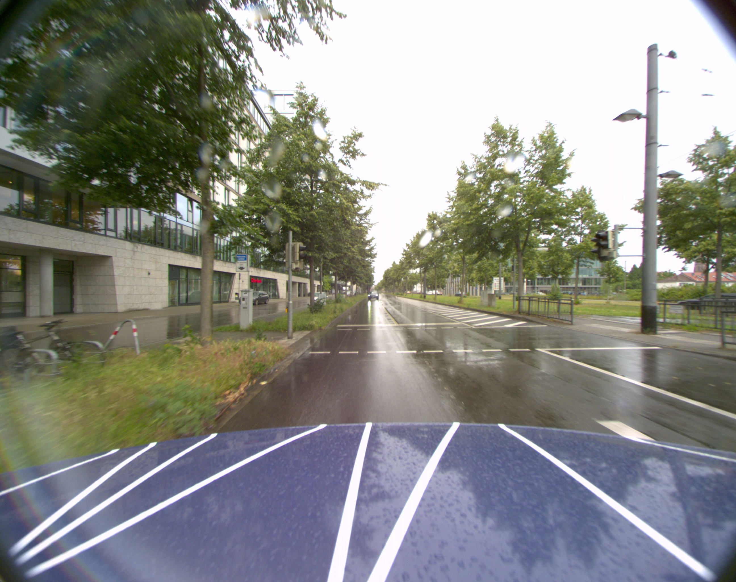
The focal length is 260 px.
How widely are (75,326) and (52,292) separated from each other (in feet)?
15.6

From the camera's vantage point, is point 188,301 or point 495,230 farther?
point 188,301

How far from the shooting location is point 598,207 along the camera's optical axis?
22091 mm

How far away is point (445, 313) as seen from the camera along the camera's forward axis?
46.8 feet

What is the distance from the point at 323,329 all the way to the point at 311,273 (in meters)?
4.72

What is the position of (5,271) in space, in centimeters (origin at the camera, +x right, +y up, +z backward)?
(-1861, 114, -1322)

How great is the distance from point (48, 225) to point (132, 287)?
17.5ft

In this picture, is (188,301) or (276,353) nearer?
(276,353)

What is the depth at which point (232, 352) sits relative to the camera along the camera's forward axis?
5.58m

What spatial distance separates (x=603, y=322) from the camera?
9.43 m

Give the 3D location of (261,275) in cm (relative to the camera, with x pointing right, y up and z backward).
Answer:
(-1589, 274, -3811)

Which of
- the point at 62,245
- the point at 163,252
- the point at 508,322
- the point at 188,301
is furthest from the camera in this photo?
the point at 188,301

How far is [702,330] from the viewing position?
296 inches

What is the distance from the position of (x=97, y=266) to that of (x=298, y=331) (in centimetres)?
1589

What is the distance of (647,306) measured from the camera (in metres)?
7.80

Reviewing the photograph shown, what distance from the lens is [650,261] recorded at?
774 cm

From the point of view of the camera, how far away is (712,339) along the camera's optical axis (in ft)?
21.1

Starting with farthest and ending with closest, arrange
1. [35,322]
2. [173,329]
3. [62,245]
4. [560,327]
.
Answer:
[62,245] → [35,322] → [173,329] → [560,327]

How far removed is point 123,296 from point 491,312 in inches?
910

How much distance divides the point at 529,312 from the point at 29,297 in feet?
86.4

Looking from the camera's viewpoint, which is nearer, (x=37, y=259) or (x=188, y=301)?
(x=37, y=259)

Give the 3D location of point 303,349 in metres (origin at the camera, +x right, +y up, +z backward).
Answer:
(-1.90, -1.60, -7.43)

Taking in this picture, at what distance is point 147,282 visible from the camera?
1880cm
